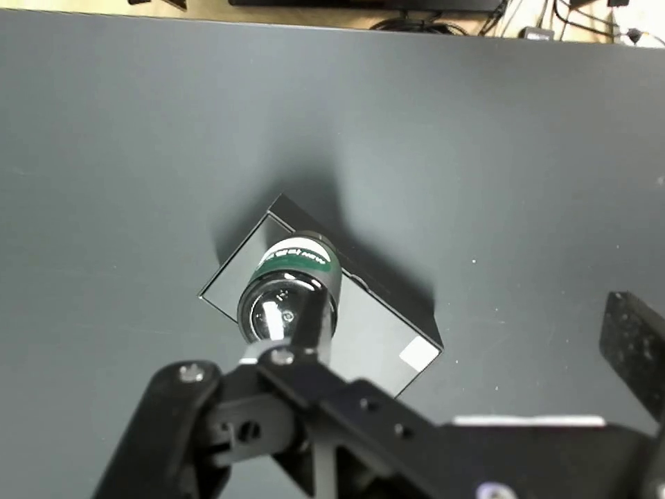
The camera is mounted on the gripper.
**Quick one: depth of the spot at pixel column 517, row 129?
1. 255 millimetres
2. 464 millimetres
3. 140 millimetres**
2. 464 millimetres

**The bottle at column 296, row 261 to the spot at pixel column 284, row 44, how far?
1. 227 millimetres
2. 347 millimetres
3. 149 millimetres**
1. 227 millimetres

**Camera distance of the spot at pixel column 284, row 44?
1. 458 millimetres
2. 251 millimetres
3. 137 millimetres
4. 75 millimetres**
1. 458 millimetres

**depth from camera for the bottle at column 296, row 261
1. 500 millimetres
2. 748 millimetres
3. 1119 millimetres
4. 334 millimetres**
4. 334 millimetres

